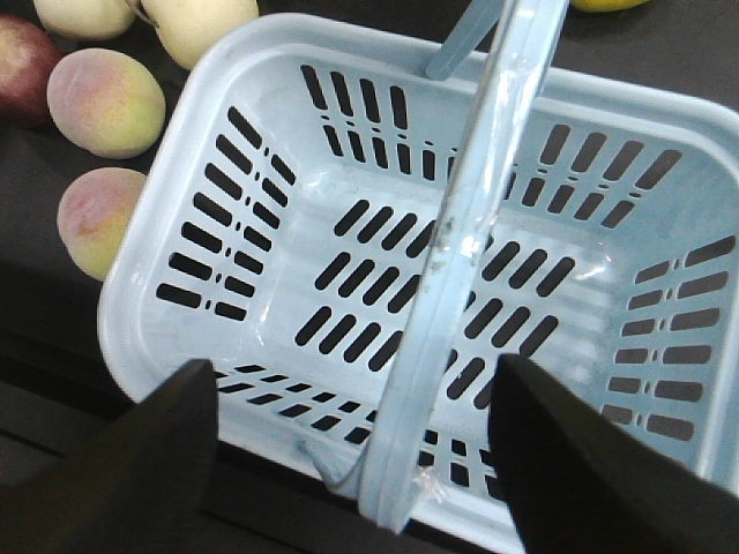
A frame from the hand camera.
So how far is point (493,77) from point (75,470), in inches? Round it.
5 in.
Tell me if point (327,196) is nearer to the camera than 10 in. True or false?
False.
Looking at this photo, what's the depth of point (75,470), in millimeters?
77 mm.
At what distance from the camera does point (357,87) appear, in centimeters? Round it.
30 cm.
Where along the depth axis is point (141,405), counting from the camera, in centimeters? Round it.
9 cm.
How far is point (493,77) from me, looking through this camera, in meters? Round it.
0.15 m.
